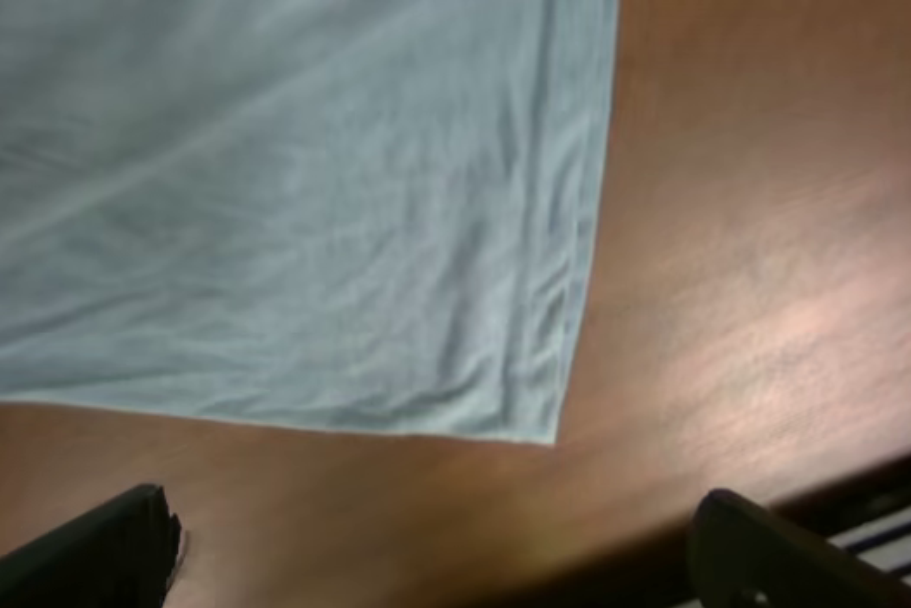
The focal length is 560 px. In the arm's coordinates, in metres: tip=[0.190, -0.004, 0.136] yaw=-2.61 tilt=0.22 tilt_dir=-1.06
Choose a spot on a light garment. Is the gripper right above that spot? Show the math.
Light garment: pixel (241, 200)
Spot straight below the gripper: (431, 319)
Error right in the image ≈ -0.078 m
Error up in the image ≈ 0.049 m
Image right, in the arm's axes = (cos(yaw), sin(yaw)) = (cos(-2.61), sin(-2.61)) = (-0.862, -0.507)
Image up, in the arm's axes = (-sin(yaw), cos(yaw)) = (0.507, -0.862)
Move = error right × image right + error up × image up = -0.078 × (-0.862, -0.507) + 0.049 × (0.507, -0.862) = (0.092, -0.003) m
New position = tip + move = (0.190, -0.004) + (0.092, -0.003) = (0.282, -0.007) m
Distance to move = √(0.092² + (-0.003)²) = 0.092 m
Lined up (within 0.02 m)? 0.092 ≥ 0.02, so no
